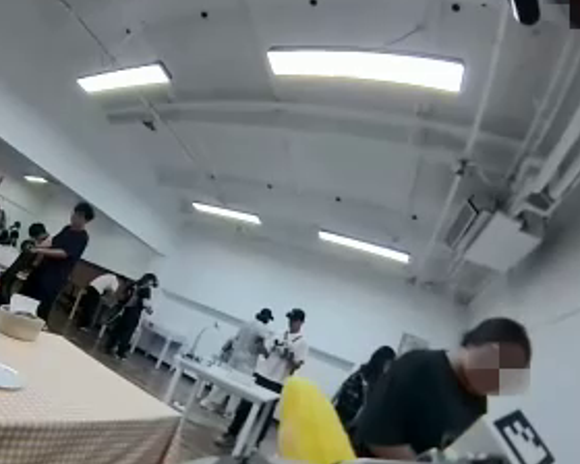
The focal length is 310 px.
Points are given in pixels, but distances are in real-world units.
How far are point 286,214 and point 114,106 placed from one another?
10.423 feet

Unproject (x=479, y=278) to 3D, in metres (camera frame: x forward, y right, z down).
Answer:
(4.407, 2.833, 0.590)

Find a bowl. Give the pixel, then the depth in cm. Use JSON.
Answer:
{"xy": [21, 326], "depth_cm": 84.0}

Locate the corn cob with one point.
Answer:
(313,425)

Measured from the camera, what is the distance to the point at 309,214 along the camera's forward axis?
198.88 inches

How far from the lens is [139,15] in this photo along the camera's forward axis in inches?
110.77

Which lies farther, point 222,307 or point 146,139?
point 222,307

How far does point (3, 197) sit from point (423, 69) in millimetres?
7912

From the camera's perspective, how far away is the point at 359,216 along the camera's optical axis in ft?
15.161

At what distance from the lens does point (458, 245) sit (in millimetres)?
3436

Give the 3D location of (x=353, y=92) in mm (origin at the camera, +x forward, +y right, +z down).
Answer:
(3045, 625, -1359)

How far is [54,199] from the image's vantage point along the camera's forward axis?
572.9 centimetres

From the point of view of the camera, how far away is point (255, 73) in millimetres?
3205

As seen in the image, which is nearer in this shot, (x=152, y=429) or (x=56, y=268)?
(x=152, y=429)

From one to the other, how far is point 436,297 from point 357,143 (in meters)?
2.933

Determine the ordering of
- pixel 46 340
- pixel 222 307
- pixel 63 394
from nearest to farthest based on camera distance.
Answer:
1. pixel 63 394
2. pixel 46 340
3. pixel 222 307

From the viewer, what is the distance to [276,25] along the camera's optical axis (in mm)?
2668

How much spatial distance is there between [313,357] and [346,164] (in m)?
2.938

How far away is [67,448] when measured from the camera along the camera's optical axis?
48.1 cm
